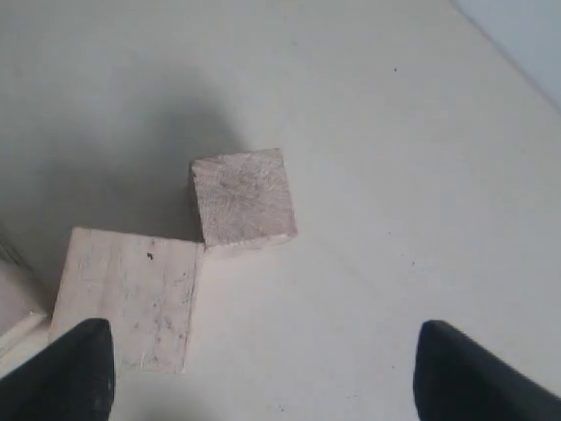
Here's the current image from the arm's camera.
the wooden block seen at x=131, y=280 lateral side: left
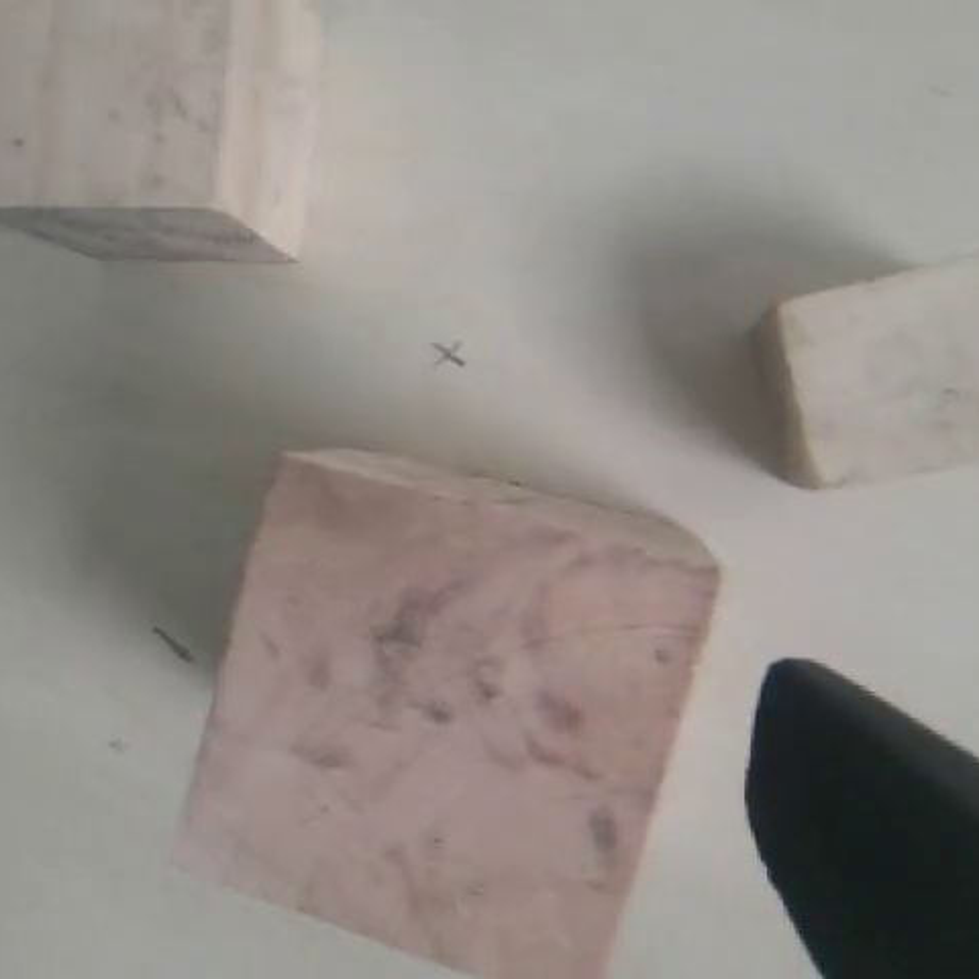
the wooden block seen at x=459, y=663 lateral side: right
